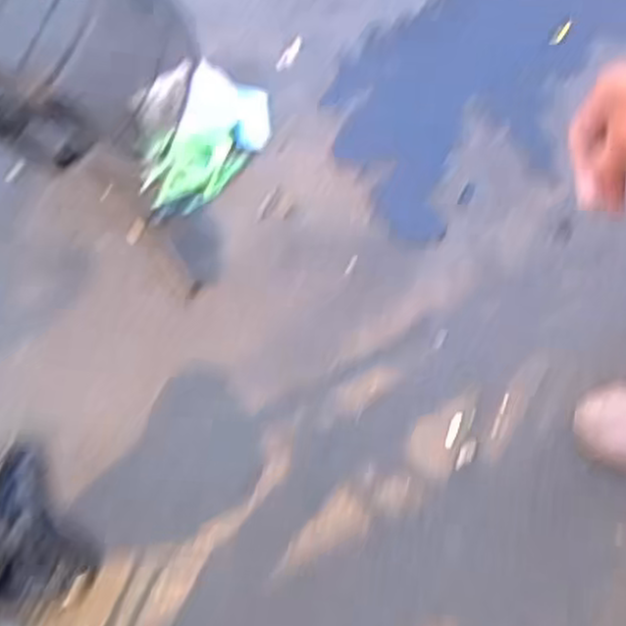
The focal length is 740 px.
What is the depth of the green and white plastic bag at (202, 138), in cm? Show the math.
Endpoints: (185, 61), (185, 216)
Physical span ≈ 24.8 cm
Apparent span = 216 - 61 = 155 px
Depth = focal length * physical span / apparent span = 740 * 24.8 / 155 = 118.4 cm
